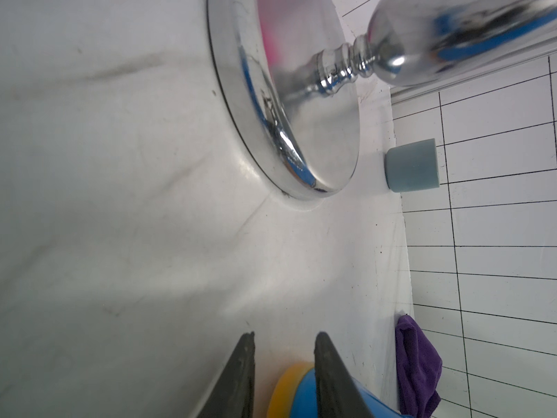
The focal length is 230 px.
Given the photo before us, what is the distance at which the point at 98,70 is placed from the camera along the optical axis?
0.066 m

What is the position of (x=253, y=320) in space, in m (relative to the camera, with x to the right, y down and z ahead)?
(-0.012, 0.049, 0.111)

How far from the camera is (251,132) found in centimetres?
11.2

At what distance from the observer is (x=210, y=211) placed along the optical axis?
9.5 centimetres

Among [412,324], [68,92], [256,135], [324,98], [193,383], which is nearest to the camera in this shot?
[68,92]

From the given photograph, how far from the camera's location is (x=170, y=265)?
3.13 inches

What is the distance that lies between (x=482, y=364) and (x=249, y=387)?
70.2 centimetres

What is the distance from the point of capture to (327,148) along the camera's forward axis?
0.147 meters

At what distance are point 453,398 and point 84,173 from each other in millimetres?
824

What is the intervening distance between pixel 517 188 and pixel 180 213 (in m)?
0.644

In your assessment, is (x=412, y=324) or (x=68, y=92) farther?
(x=412, y=324)

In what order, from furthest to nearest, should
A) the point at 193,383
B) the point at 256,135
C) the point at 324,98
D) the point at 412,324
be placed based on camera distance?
the point at 412,324 > the point at 324,98 > the point at 256,135 > the point at 193,383

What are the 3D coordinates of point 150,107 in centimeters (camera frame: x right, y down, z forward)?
(-4.3, -3.2, 7.8)

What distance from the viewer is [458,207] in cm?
53.0

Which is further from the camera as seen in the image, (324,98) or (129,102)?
(324,98)

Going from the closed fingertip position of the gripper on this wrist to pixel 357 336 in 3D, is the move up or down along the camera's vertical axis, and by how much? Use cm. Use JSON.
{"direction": "down", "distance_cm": 6.4}

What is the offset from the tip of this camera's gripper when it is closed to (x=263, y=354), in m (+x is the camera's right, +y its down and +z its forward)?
(-0.006, 0.016, 0.019)

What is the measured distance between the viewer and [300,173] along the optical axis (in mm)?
129

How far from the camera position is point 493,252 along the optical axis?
0.501 meters

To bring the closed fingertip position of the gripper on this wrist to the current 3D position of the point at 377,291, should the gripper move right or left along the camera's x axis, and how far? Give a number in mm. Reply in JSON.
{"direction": "right", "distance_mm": 126}

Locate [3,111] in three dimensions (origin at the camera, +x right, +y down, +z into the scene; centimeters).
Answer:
(-6.1, -2.0, 5.1)

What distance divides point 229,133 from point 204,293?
0.216 ft

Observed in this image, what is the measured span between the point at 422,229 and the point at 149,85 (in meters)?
0.640

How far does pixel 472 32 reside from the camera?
10.4 centimetres

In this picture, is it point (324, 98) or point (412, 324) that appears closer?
point (324, 98)

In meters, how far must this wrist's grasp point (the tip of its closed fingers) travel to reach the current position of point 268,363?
0.031

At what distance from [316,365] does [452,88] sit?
640 mm
